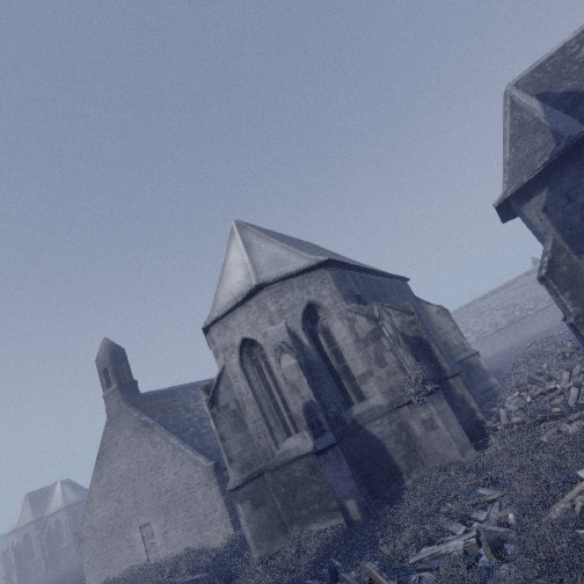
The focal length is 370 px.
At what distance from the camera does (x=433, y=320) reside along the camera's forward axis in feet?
68.2

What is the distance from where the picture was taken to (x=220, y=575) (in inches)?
452

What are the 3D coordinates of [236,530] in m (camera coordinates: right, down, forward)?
(-2.47, 10.50, 16.59)

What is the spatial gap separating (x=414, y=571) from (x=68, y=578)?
41522 mm

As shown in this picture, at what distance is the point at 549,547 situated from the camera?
503cm

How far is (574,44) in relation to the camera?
14661 mm

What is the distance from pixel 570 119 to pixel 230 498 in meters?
19.9

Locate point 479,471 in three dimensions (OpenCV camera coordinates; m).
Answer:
(4.75, 4.56, 9.76)

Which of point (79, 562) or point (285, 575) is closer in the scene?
point (285, 575)

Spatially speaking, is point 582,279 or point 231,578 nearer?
point 231,578

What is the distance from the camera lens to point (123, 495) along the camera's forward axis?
2136 cm

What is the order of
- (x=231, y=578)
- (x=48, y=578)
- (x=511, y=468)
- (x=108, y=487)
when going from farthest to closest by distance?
(x=48, y=578) > (x=108, y=487) > (x=231, y=578) > (x=511, y=468)

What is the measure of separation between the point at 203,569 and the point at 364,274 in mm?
12614

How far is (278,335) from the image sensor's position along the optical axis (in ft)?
38.5

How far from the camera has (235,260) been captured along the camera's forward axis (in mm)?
14877

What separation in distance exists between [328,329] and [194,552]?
494 inches

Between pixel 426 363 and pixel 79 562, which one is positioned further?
pixel 79 562

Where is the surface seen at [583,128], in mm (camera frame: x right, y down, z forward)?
(9066, -5122, 11739)

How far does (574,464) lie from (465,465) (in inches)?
136

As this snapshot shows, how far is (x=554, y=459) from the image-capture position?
784cm

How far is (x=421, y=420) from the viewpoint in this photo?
36.3 ft

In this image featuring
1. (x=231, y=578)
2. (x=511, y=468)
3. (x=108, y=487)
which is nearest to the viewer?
(x=511, y=468)

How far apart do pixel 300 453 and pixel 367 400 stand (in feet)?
8.83
